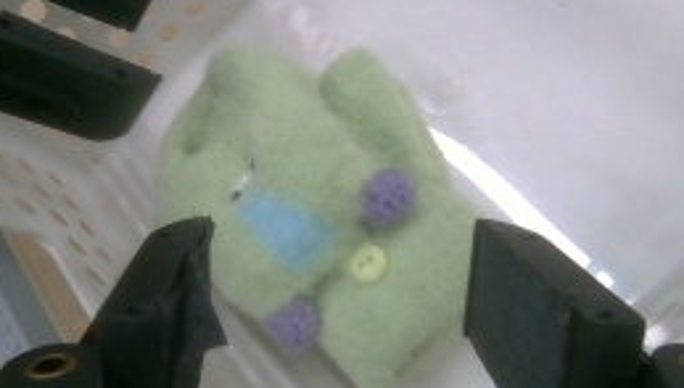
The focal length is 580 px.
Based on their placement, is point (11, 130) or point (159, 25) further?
point (159, 25)

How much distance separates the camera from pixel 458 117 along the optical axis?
0.213m

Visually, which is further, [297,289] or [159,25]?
[159,25]

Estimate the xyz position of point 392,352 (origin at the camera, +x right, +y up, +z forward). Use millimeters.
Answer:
(13, -43, 157)

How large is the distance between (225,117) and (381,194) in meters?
0.053

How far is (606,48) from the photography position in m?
0.208

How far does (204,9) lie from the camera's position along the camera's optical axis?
0.242 m

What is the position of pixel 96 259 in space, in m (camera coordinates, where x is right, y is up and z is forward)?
(-0.088, -0.024, 0.196)

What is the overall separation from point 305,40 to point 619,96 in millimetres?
119

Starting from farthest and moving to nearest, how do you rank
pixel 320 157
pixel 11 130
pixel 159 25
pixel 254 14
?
1. pixel 254 14
2. pixel 159 25
3. pixel 11 130
4. pixel 320 157

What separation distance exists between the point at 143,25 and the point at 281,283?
0.128 meters

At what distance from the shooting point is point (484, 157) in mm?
206

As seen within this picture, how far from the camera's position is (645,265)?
0.182 m

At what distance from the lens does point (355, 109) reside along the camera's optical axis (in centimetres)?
17.8

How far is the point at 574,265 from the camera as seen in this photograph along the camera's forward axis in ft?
0.280

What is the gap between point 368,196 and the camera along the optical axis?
15.8 cm

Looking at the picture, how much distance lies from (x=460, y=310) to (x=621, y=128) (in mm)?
90

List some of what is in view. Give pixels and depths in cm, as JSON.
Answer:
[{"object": "garment", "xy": [328, 233], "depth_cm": 15.9}]
